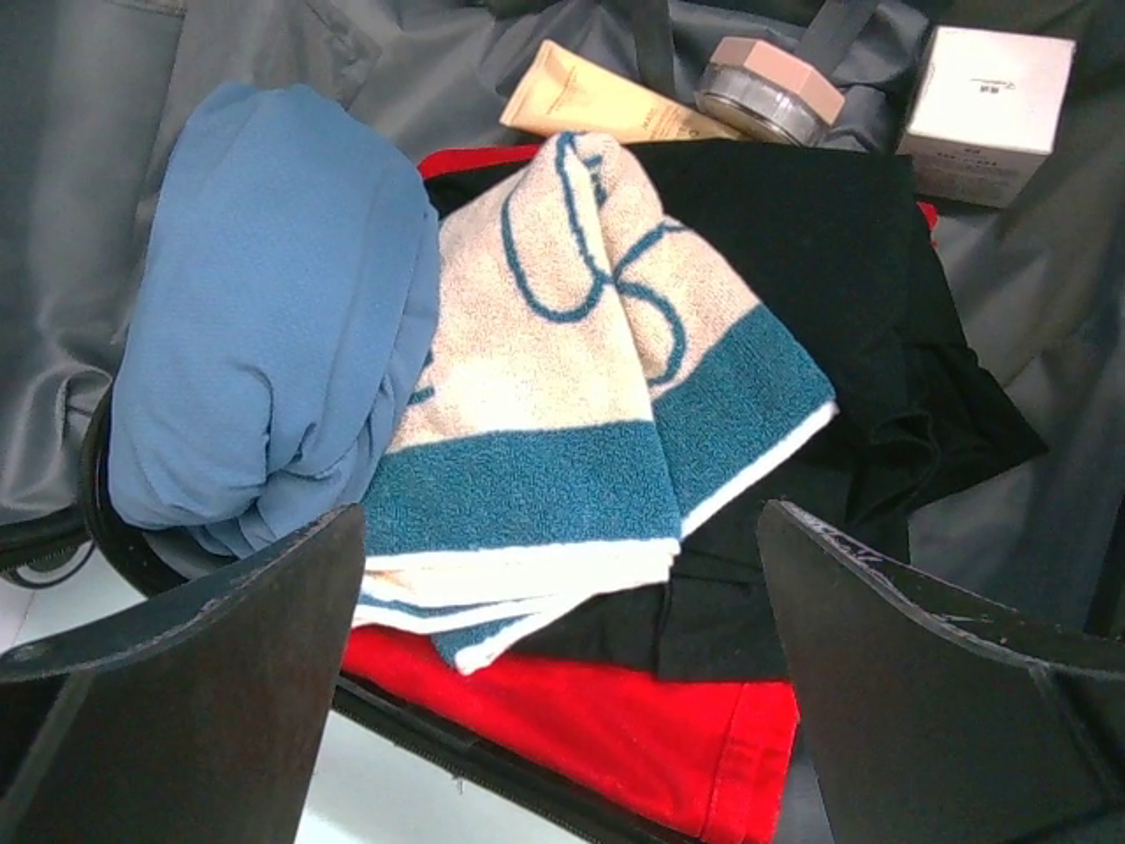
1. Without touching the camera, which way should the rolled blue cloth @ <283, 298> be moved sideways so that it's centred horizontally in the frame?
right
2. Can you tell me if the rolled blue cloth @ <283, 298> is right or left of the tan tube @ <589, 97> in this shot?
left
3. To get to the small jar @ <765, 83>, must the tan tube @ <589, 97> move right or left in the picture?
right
